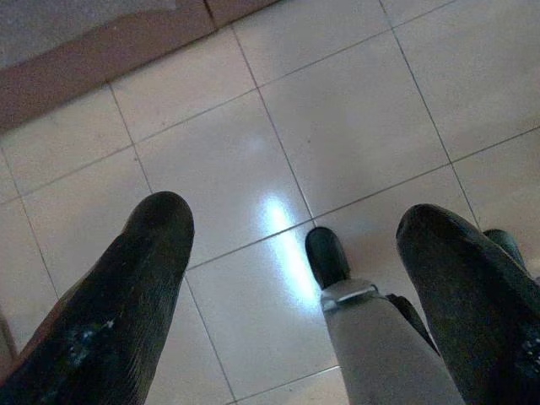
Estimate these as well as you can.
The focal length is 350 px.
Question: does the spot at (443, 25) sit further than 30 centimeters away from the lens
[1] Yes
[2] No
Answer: [1] Yes

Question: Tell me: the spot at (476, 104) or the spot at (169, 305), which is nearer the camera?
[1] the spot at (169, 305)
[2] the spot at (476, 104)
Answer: [1] the spot at (169, 305)

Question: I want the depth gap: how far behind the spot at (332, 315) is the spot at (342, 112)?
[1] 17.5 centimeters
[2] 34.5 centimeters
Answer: [2] 34.5 centimeters

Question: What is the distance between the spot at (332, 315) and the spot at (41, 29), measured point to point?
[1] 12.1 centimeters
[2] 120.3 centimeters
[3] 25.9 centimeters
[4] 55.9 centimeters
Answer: [4] 55.9 centimeters

